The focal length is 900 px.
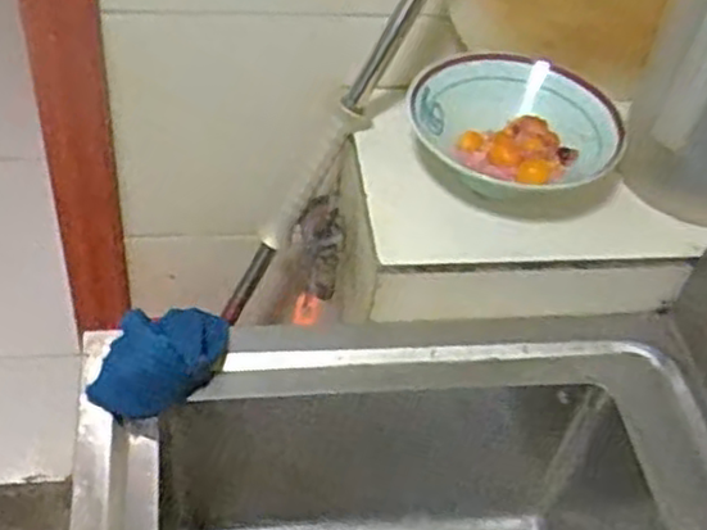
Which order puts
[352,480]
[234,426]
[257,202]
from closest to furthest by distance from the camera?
[234,426]
[352,480]
[257,202]

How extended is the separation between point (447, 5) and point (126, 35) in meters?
0.328

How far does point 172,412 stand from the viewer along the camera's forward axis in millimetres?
755

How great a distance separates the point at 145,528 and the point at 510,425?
1.235 feet

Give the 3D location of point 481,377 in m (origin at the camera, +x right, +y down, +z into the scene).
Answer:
(0.119, 0.105, 0.841)

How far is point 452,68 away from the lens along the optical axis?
36.23 inches

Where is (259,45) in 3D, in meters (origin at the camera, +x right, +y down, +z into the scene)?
(-0.096, -0.223, 0.925)

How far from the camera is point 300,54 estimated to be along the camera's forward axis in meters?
0.932

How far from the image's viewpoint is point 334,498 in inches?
36.05

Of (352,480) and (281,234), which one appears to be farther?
(281,234)

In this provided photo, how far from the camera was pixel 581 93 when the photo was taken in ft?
2.943

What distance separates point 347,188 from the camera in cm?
98.6

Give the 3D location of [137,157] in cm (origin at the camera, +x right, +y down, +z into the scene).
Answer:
(-24.9, -12.4, 103.4)

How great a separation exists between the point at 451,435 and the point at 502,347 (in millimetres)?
101

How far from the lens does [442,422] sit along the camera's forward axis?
854mm

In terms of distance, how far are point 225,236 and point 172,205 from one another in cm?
7.2

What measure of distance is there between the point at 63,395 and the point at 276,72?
0.878 metres

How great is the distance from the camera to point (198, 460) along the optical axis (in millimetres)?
815

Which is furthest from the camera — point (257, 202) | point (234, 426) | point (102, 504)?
point (257, 202)

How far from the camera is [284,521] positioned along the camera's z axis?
949mm

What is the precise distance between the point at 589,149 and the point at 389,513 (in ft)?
1.387

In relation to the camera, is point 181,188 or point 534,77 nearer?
point 534,77
